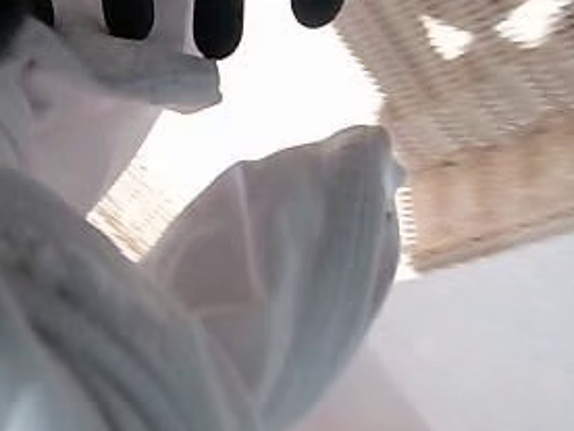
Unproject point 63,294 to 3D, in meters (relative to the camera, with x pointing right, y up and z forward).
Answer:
(-0.033, -0.012, 0.093)

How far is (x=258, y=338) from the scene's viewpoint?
0.427 ft

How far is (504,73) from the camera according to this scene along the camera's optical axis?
34.1cm

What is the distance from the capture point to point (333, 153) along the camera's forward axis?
14.0cm

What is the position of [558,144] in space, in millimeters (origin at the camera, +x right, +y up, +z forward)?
(121, 33, 341)

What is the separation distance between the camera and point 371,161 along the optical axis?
0.460 feet

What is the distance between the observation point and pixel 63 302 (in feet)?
0.304

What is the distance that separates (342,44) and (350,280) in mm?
242

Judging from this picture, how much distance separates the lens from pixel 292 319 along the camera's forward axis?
0.133m

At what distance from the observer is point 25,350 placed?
87 mm

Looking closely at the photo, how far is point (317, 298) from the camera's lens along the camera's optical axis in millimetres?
134

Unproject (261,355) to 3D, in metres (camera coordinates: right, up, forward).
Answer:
(-0.005, -0.027, 0.130)

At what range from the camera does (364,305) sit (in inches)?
5.56
